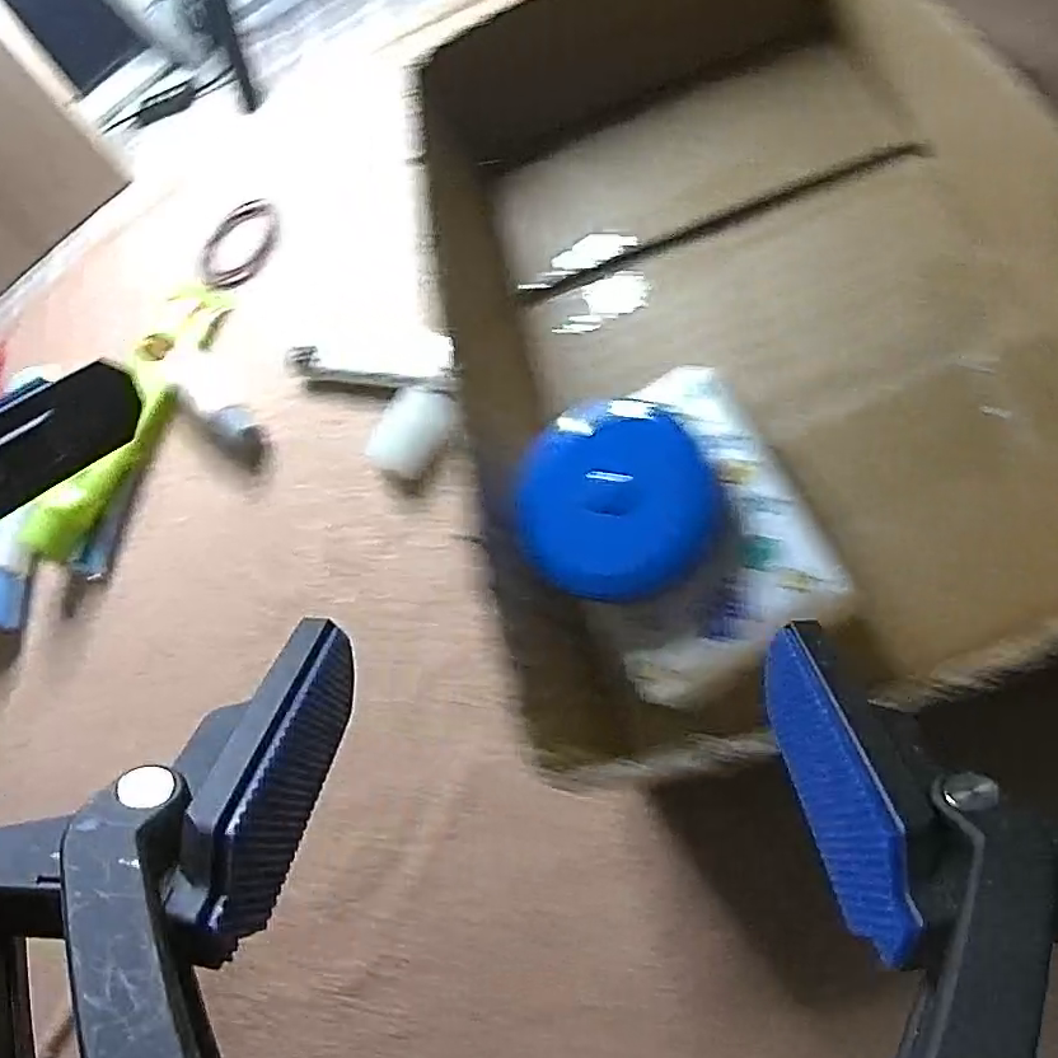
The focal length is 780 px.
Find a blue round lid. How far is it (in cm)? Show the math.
Pixel: (618, 497)
Edges: (528, 557), (698, 449)
Size in pixels = sqrt((698 - 528)**2 + (557 - 449)**2) = 201 px
Actual size ~ 4.8 cm
Depth = focal length * actual size / size in pixels = 780 * 4.8 / 201 = 18.6 cm
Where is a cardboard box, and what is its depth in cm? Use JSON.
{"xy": [731, 153], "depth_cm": 27.1}
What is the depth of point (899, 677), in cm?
18.2
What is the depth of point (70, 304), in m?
0.441
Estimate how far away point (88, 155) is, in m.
0.455
